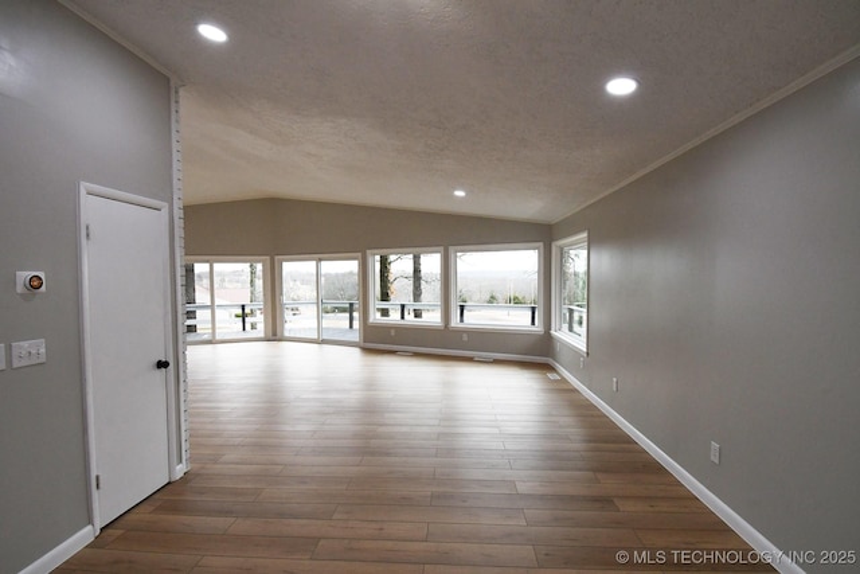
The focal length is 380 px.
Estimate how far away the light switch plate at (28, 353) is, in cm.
180.5
